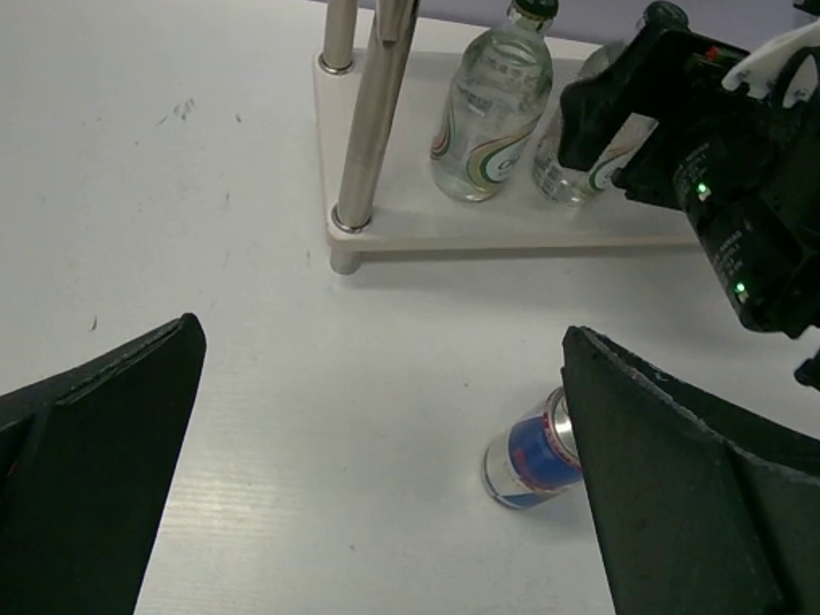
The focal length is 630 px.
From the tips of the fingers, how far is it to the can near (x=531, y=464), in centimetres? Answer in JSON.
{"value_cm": 25.5}

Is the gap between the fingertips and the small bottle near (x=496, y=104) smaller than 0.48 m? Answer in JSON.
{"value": true}

